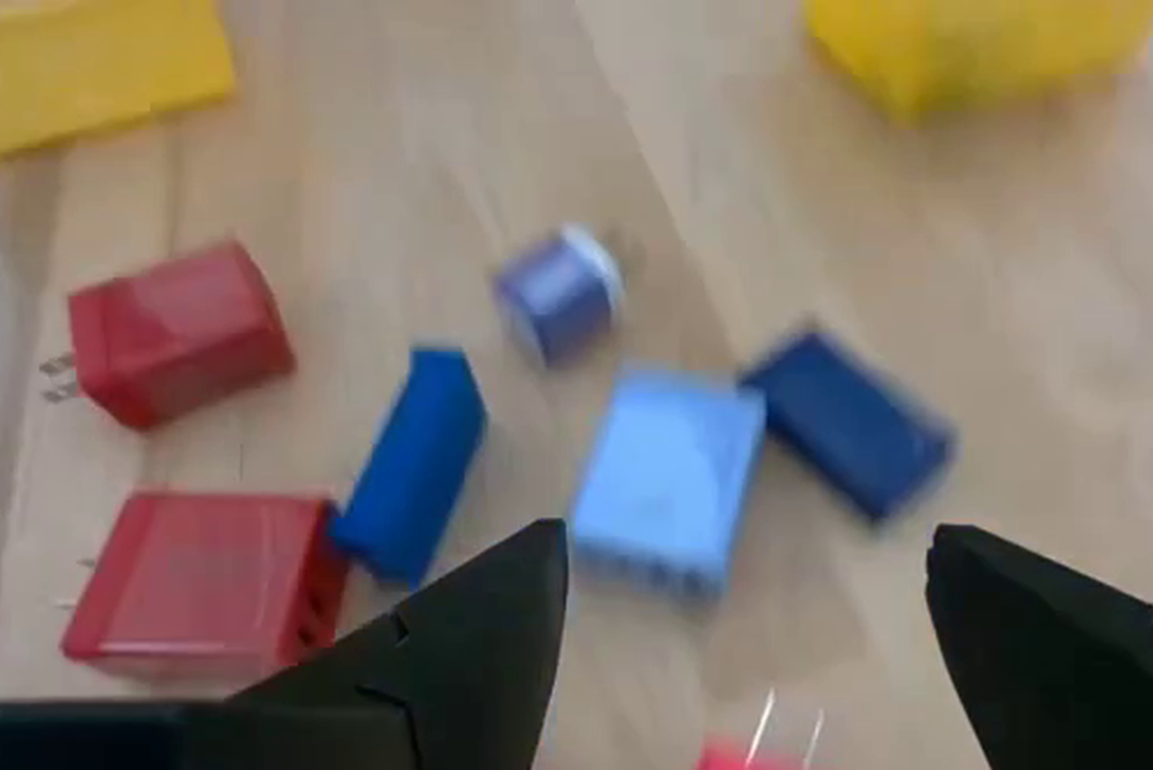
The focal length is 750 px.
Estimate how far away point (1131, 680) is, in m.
0.06
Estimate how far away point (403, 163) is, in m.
0.31
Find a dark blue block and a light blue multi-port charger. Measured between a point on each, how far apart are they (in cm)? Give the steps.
Dark blue block: pixel (869, 440), depth ≈ 21.8 cm
Light blue multi-port charger: pixel (659, 500), depth ≈ 19.9 cm
Gap across the image ≈ 6.3 cm
Depth gap = 21.8 - 19.9 = 1.9 cm
Straight-line distance = √(gap across the image² + depth gap²) = √(6.3² + 1.9²) = 6.6 cm
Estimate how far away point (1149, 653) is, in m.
0.06
